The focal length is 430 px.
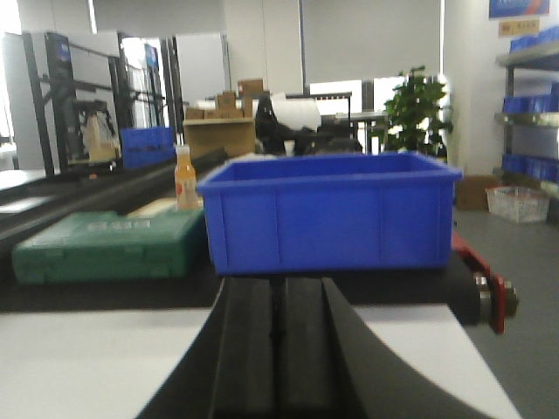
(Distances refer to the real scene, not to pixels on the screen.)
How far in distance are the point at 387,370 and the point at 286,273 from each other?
0.735 m

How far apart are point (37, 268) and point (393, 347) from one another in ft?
2.224

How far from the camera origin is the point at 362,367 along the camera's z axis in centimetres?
10.5

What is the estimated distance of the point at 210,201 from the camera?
0.807 metres

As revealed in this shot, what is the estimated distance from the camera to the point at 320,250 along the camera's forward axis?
0.816 metres

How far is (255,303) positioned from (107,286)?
0.821m

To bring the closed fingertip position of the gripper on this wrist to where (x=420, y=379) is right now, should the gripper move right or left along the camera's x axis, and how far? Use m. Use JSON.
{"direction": "right", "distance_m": 0.026}

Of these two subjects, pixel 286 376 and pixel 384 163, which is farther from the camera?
pixel 384 163

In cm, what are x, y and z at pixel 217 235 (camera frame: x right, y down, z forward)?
(-11.9, 7.6, 82.4)

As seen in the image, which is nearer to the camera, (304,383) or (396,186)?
(304,383)

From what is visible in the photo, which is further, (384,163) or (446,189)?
(384,163)

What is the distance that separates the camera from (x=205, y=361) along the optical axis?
86mm

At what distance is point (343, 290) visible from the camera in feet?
2.522

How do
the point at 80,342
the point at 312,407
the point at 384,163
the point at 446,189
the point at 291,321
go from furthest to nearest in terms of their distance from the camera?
the point at 384,163
the point at 446,189
the point at 80,342
the point at 291,321
the point at 312,407

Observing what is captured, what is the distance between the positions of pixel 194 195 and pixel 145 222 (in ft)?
1.182

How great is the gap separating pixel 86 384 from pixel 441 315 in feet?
1.752

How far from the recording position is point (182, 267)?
83.9 centimetres

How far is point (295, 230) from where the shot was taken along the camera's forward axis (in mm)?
809

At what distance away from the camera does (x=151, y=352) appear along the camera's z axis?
2.172 feet

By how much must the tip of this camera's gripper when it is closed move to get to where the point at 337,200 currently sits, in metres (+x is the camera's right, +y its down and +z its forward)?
(0.107, -0.021, 0.669)

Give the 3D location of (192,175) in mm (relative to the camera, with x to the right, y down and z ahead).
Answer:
(-264, -63, 1315)

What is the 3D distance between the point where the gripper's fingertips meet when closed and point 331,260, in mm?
711

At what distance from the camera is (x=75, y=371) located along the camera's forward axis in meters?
0.618

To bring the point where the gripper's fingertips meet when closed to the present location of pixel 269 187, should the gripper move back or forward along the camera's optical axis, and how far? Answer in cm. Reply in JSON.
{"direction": "forward", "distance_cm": 66.6}

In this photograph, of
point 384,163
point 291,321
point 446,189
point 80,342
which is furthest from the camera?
point 384,163

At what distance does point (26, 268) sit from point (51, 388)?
0.351m

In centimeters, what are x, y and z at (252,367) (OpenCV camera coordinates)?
(-0.5, 3.3, 8.2)
